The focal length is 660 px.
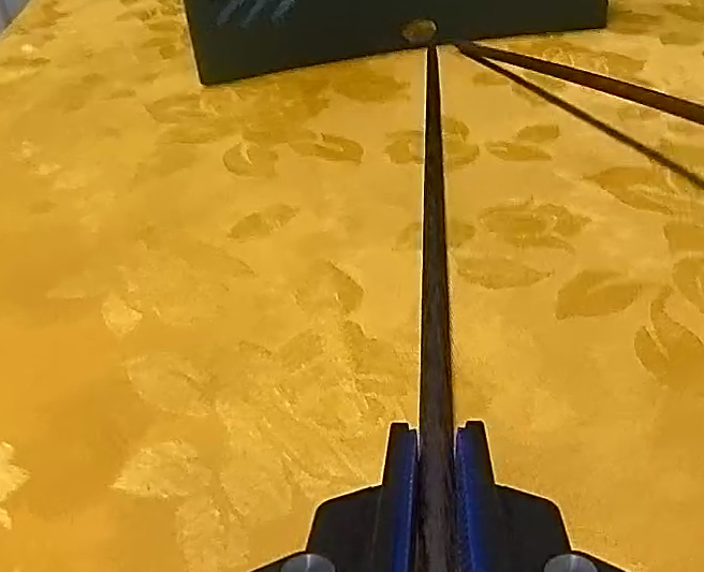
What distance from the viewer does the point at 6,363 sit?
172 mm

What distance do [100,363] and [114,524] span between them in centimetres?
5.0

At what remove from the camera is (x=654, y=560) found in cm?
11.2

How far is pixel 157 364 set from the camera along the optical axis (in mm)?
166

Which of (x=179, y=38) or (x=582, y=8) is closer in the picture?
(x=582, y=8)

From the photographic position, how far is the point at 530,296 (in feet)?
0.56

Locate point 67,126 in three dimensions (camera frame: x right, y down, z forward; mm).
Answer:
(-133, -73, 281)

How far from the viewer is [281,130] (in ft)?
0.82

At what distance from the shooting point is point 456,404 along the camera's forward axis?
147 millimetres

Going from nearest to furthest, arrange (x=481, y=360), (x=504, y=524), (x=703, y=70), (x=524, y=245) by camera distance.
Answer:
(x=504, y=524)
(x=481, y=360)
(x=524, y=245)
(x=703, y=70)

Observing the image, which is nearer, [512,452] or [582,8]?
[512,452]

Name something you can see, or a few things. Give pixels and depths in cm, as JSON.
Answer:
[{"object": "yellow worktop", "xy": [0, 324], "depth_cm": 18.4}, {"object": "dark chopstick", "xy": [435, 260], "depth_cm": 18.0}]

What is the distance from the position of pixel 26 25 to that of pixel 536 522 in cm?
49.6

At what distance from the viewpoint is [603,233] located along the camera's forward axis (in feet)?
0.61

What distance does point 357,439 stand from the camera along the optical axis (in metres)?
0.14

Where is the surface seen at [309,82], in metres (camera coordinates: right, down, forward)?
(-0.020, -0.090, 0.283)

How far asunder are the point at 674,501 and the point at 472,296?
7.5cm

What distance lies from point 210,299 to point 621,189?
13.4 centimetres
